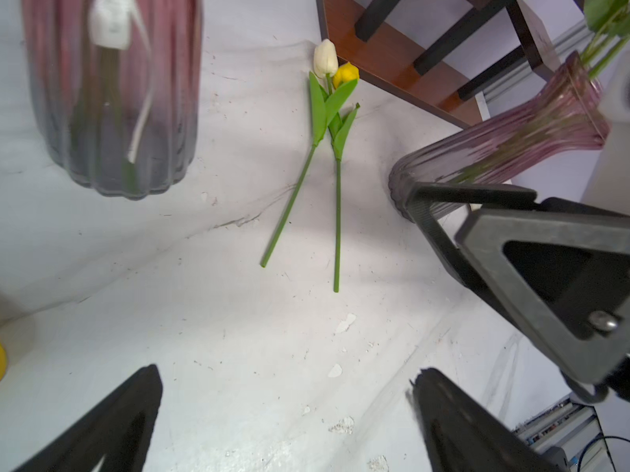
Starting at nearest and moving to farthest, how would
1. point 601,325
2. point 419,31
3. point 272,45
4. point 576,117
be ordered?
point 601,325 < point 576,117 < point 272,45 < point 419,31

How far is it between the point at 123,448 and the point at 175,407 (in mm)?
142

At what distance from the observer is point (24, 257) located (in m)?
0.16

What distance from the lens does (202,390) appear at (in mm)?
204

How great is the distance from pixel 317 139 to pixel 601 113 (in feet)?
0.84

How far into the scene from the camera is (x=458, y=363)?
39.7 cm

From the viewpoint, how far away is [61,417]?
6.11 inches

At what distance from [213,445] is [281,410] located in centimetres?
6.1

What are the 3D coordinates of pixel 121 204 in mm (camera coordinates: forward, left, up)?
(203, 159, 24)

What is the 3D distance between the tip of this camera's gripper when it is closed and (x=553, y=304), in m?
0.12

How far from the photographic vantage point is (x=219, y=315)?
0.740 feet

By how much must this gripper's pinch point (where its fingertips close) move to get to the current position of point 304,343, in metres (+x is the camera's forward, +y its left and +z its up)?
(0.170, 0.003, -0.051)

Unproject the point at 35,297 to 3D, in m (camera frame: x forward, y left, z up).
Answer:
(0.161, 0.187, -0.039)

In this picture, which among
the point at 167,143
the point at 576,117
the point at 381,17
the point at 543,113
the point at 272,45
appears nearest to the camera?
the point at 167,143

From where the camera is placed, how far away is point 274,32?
14.21 inches

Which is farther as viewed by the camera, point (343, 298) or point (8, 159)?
point (343, 298)

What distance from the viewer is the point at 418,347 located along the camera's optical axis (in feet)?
1.17

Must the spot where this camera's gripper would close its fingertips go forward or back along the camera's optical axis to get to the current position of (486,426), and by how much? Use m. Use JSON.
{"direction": "back", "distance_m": 0.021}

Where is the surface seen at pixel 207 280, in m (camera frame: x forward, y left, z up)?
(0.227, 0.096, -0.037)

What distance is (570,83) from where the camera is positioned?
256 millimetres

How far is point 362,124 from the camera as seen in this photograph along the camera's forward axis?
0.42 meters

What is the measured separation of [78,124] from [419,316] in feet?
1.30

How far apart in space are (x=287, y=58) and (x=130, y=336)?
362 mm

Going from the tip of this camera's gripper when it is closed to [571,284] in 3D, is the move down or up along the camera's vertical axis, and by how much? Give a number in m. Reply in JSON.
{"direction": "up", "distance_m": 0.030}

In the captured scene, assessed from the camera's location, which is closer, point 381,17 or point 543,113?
point 543,113
